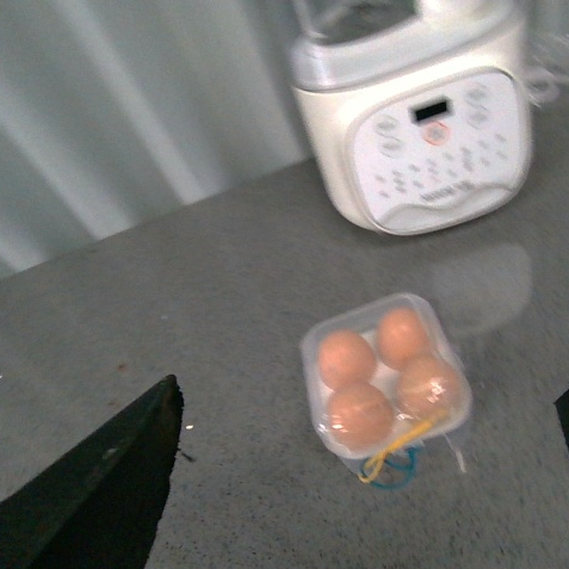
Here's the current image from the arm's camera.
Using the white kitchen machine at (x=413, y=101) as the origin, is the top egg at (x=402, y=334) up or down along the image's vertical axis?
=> Down
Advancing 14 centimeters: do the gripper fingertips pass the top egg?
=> No
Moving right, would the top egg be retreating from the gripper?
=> Yes
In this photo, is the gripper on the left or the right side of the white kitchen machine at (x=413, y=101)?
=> Left
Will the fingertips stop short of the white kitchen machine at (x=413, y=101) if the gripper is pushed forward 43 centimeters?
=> No
